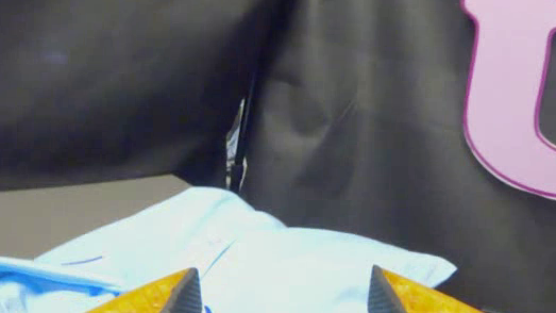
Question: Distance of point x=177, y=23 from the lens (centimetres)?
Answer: Looks like 38.3 centimetres.

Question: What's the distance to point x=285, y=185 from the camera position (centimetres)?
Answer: The depth is 56.5 centimetres.

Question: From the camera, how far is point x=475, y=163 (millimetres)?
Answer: It's about 373 millimetres away.

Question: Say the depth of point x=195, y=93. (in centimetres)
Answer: Around 45.4 centimetres.

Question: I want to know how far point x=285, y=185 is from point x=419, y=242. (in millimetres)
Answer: I'd say 237 millimetres.

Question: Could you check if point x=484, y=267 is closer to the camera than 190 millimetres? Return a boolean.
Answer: false

